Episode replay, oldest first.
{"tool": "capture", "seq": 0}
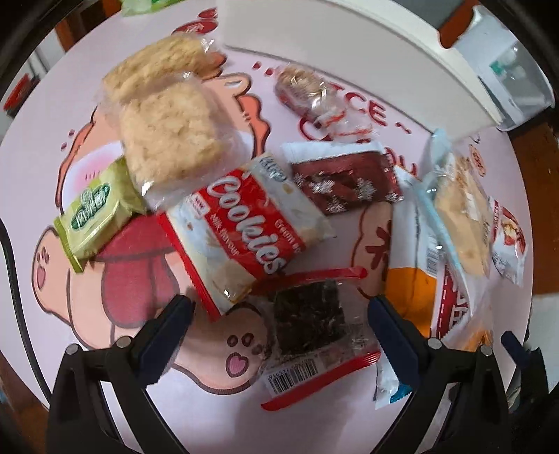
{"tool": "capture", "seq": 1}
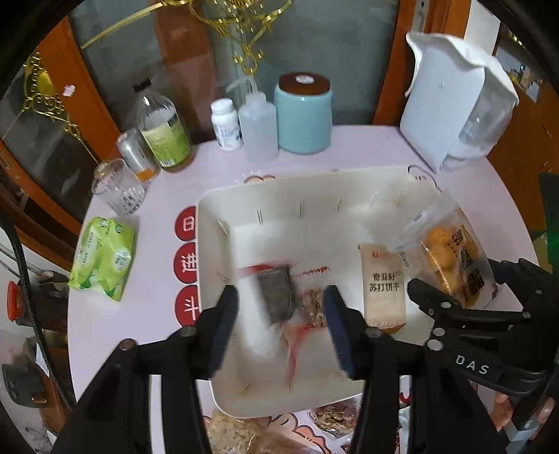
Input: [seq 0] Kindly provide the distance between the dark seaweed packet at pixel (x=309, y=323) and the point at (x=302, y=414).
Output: I'd say 7.8cm.
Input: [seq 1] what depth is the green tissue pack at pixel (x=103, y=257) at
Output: The camera is 26.2cm from the green tissue pack at pixel (x=103, y=257).
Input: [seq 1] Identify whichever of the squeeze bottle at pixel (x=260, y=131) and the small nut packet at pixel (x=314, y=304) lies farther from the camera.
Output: That would be the squeeze bottle.
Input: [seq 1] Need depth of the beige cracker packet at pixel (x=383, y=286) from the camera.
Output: 25.4cm, roughly.
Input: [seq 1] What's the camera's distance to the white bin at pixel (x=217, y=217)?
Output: The depth is 27.6cm.
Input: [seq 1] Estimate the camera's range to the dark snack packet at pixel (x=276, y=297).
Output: Maybe 26.9cm.
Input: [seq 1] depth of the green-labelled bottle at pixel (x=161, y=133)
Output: It's 28.7cm away.
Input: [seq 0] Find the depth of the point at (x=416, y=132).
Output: It's about 17.5cm away.
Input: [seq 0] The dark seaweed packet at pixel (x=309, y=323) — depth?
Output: Roughly 10.6cm from the viewpoint.
